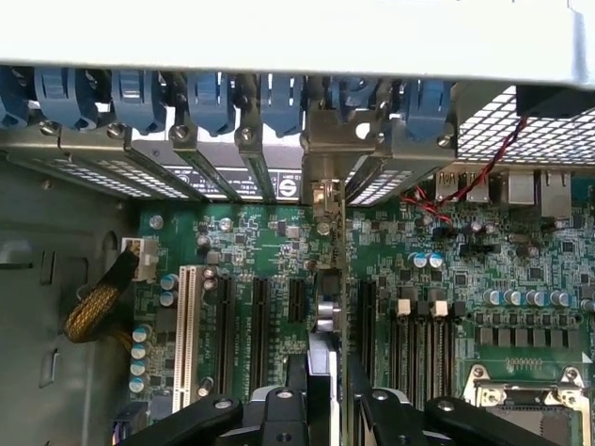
Distance of point [114, 166] from camera < 6cm?
Answer:
no
Please report the distance between the lens and point [488, 120]. Use centimetres. Number only.
Answer:
13.3
Let me know whether the motherboard at [448, 270] is farther from the camera than 30cm.
Answer:
no
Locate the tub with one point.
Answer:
not in the image
